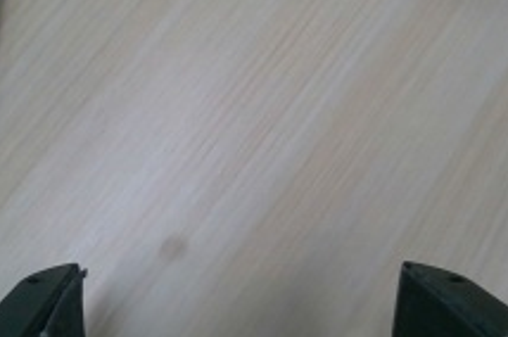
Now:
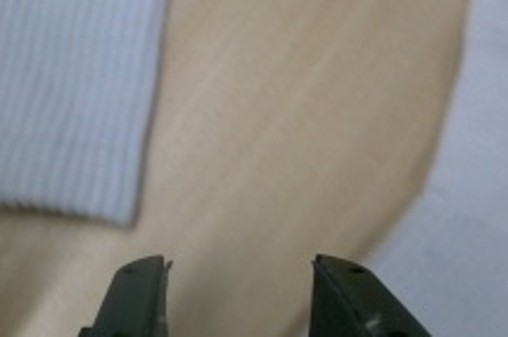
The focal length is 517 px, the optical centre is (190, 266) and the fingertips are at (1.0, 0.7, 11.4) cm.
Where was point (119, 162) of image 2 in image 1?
out of view
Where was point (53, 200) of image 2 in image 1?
out of view
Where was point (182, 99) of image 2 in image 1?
[16, 42]
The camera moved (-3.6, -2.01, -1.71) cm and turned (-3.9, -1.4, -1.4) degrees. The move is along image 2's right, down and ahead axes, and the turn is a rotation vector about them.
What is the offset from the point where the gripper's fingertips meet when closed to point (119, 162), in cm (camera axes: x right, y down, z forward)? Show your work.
In image 1: out of view, so can't triangulate
Estimated depth ≈ 13.8 cm
Right of the camera = (x - centre x) · depth / focal length = (119 - 190) · 13.8 / 517 = -1.9 cm
Down from the camera = (y - centre y) · depth / focal length = (162 - 266) · 13.8 / 517 = -2.8 cm
From the fingertips = (right, down, depth) - fingertips = (-1.9, -2.8, 13.8) - (1.0, 0.7, 11.4) = (-2.9, -3.5, 2.4) cm
Would closing now pinch that exact spot? no
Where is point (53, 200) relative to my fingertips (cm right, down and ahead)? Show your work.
In image 1: out of view, so can't triangulate
Estimated depth ≈ 13.6 cm
Right of the camera = (x - centre x) · depth / focal length = (53 - 190) · 13.6 / 517 = -3.6 cm
Down from the camera = (y - centre y) · depth / focal length = (200 - 266) · 13.6 / 517 = -1.7 cm
From the fingertips = (right, down, depth) - fingertips = (-3.6, -1.7, 13.6) - (1.0, 0.7, 11.4) = (-4.6, -2.4, 2.2) cm
Would closing now pinch that exact spot? no
